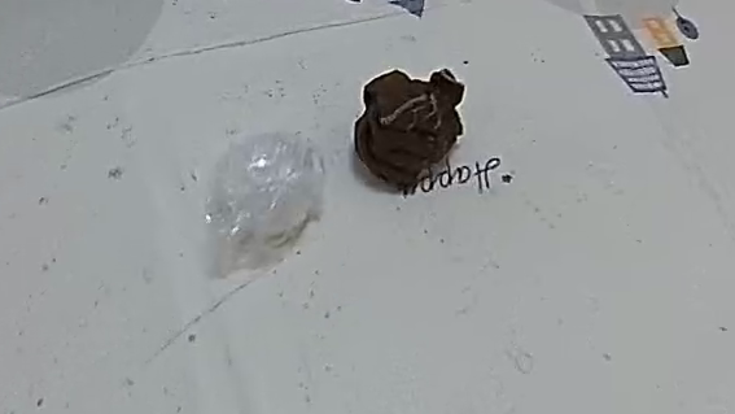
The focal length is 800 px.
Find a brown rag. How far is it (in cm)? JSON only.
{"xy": [408, 125], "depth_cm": 52.7}
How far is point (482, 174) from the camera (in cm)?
58.1
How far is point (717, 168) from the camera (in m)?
0.58
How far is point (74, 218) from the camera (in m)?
0.56
